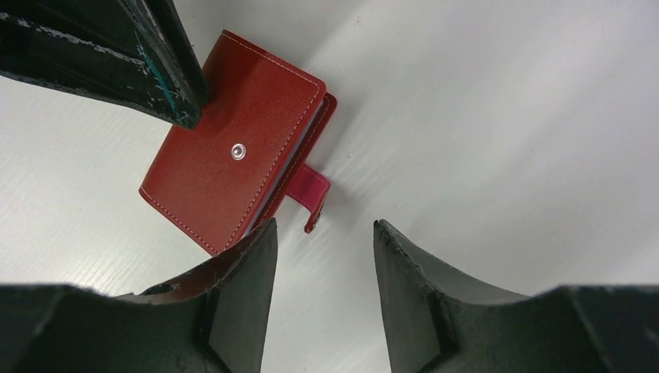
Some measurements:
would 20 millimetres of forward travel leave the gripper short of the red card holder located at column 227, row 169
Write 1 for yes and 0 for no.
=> 1
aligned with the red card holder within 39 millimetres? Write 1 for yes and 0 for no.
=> 0
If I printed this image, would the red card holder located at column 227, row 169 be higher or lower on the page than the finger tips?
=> higher
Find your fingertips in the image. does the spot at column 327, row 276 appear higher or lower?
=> lower
